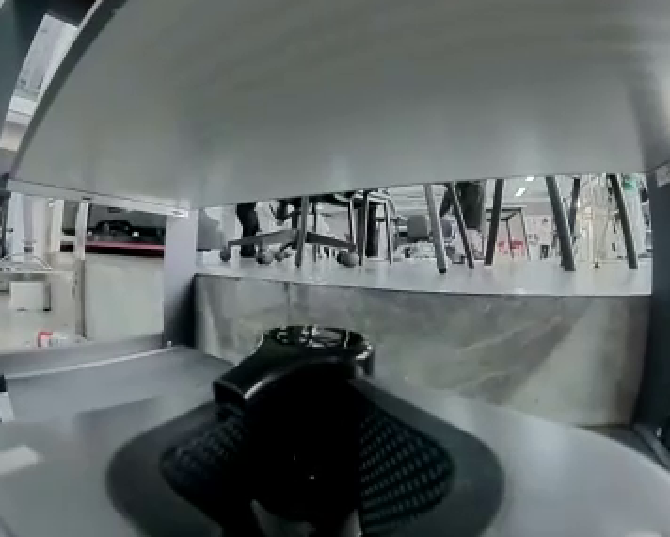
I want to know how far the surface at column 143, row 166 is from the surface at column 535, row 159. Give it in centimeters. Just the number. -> 33.6
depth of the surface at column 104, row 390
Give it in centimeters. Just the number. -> 26.3
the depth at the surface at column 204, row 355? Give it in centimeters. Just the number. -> 43.3
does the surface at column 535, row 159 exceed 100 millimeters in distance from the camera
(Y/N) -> Y
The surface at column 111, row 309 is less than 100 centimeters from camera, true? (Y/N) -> Y
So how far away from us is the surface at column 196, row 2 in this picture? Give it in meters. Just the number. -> 0.059
